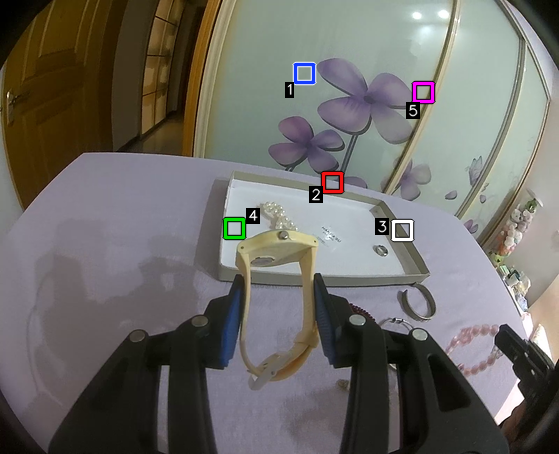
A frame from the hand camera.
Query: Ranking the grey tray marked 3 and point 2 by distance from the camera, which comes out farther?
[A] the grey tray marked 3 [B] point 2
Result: B
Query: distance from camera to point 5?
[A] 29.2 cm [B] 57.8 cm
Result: B
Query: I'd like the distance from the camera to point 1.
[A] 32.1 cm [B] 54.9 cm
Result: B
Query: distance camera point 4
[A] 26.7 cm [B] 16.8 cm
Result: A
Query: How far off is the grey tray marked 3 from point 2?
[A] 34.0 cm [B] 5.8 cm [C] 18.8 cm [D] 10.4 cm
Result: C
